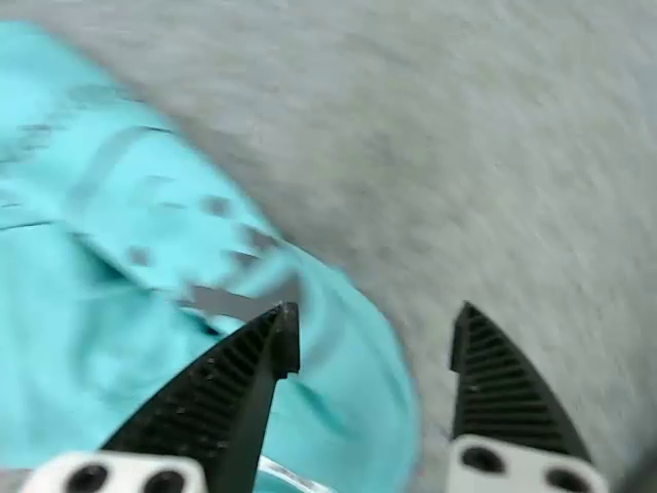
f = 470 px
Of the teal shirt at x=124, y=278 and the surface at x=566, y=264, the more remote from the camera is the surface at x=566, y=264.
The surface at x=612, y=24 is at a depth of 0.343 m.
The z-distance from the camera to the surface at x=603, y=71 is 0.335 m.
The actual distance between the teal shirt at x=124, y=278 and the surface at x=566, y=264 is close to 0.270 m.
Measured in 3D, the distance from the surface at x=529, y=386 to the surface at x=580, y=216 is 0.258 m.
